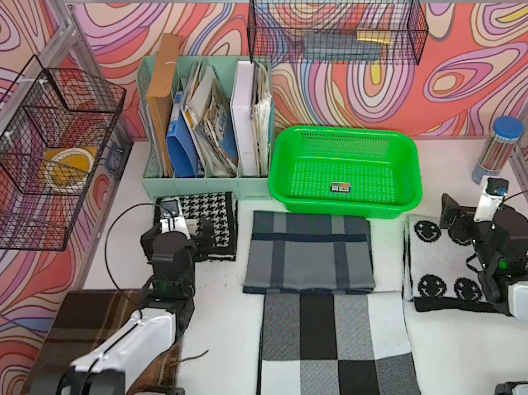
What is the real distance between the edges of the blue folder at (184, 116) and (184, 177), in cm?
15.9
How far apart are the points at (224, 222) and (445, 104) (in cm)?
70.6
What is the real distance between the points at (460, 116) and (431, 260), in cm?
50.4
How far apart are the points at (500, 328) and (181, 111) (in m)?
0.846
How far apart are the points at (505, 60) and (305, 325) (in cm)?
84.1
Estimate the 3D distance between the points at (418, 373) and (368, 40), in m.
0.708
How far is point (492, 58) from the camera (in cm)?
107.0
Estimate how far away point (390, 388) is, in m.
0.778
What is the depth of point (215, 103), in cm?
101.4
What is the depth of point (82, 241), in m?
1.029
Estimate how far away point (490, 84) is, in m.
1.132
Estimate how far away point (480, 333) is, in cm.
87.1
